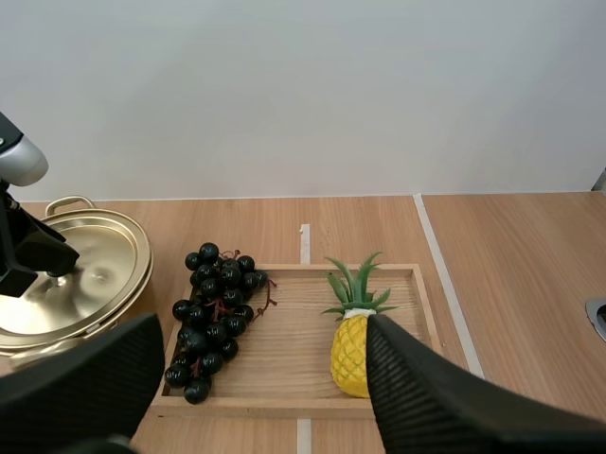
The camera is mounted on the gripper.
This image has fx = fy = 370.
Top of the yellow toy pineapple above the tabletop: 3in.
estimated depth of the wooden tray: 14in.
